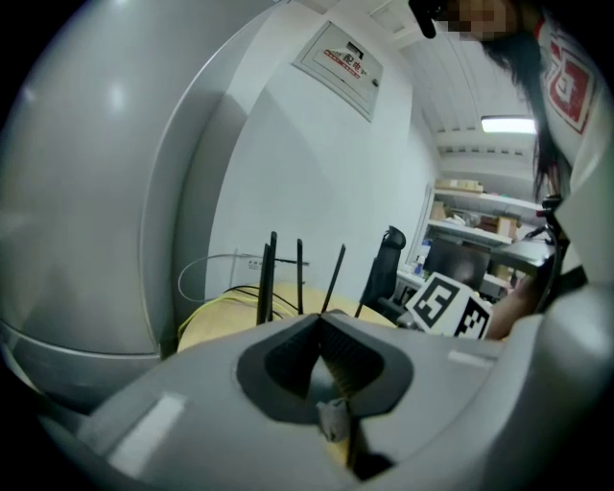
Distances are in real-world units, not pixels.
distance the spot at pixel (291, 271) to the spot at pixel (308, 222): 20.8 centimetres
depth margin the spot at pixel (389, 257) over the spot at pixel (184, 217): 60.8 centimetres
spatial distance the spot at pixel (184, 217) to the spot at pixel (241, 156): 35.8 centimetres
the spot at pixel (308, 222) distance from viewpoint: 57.2 centimetres
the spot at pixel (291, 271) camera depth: 57.1 centimetres
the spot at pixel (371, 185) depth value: 68.0 centimetres
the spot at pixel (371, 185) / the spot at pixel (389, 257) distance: 67.1 centimetres
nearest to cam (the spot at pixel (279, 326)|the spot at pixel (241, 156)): the spot at pixel (279, 326)
